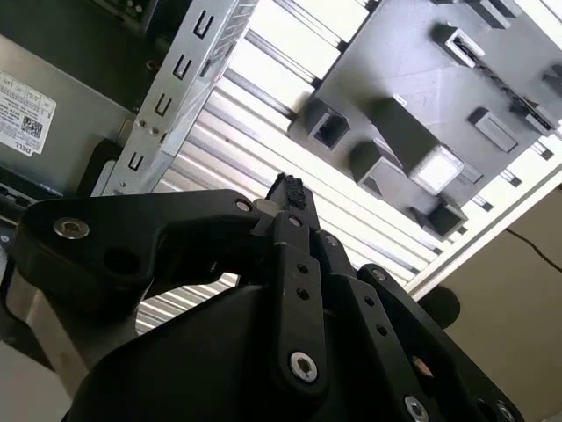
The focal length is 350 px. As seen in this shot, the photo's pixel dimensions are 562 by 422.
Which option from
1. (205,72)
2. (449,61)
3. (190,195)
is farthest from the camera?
(449,61)

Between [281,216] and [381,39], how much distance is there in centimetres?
26.3

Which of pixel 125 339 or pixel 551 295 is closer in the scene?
pixel 125 339

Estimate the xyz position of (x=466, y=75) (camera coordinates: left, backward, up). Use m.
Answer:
(-0.174, -0.321, 0.126)

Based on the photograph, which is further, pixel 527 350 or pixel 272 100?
pixel 527 350

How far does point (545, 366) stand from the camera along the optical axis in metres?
1.934

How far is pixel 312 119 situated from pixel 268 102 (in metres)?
0.049

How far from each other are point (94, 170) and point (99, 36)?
0.377 feet

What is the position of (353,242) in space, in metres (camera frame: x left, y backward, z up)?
(-0.092, -0.434, -0.040)

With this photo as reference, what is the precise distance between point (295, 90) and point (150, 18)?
0.458 ft

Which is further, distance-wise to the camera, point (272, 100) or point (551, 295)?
point (551, 295)

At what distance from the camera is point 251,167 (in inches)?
14.98

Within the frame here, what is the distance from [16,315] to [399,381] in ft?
0.265

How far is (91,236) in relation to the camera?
7.1 cm

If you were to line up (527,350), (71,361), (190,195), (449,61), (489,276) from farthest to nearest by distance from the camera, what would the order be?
(527,350) → (489,276) → (449,61) → (190,195) → (71,361)

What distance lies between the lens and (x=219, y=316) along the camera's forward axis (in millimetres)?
73

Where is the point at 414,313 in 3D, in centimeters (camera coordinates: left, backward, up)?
(-3.9, -10.0, -3.0)

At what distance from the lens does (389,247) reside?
43.9cm

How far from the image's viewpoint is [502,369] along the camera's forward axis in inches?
76.47

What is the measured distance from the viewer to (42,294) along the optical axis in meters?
0.066

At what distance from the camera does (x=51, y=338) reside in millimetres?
66

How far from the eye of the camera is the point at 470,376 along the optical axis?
0.271ft

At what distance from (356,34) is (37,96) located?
25.3 centimetres
